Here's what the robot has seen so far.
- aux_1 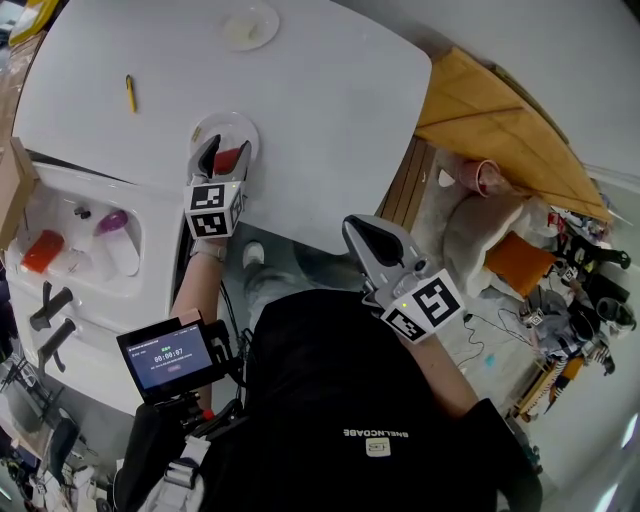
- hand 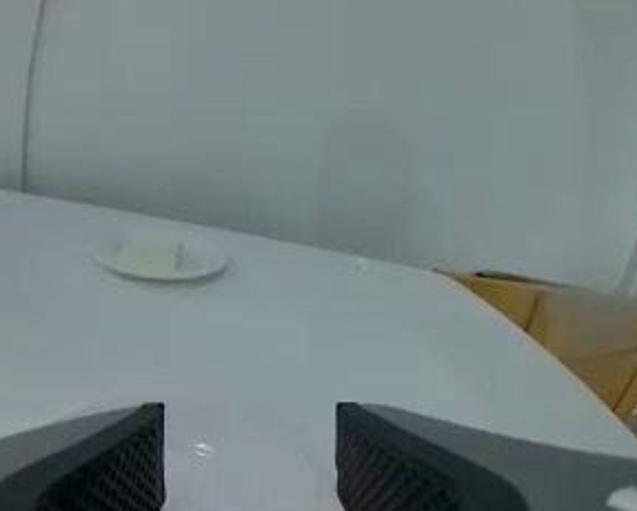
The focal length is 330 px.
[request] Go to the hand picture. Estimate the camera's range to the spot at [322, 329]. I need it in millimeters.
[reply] 310 millimetres
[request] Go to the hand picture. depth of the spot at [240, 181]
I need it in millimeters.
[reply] 613 millimetres
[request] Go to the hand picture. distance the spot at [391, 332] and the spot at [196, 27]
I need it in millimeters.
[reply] 577 millimetres
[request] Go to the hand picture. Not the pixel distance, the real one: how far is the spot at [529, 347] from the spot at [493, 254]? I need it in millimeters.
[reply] 527 millimetres
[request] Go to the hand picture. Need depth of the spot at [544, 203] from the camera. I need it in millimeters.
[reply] 866 millimetres
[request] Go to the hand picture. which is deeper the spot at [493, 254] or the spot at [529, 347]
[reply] the spot at [493, 254]
